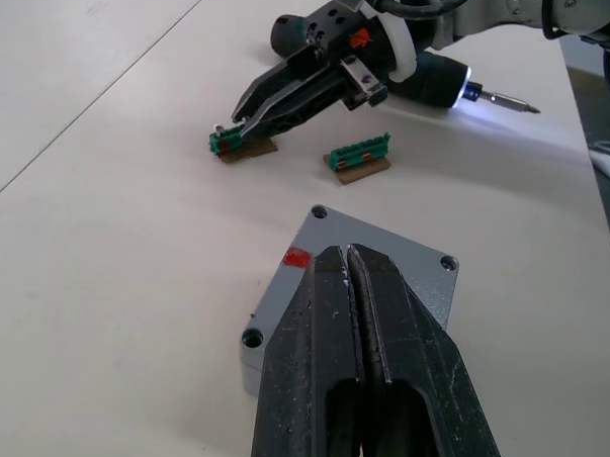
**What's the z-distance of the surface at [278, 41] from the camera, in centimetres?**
32.0 centimetres

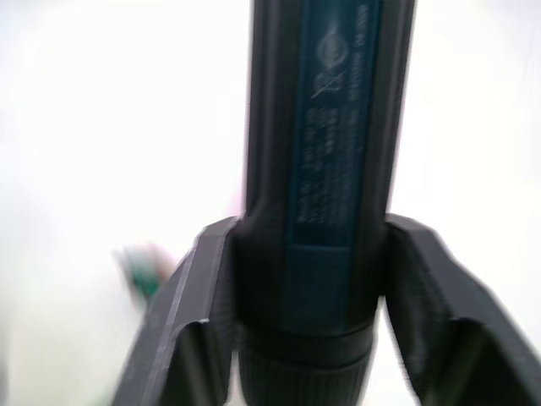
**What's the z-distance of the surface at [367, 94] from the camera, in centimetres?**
6.4 centimetres

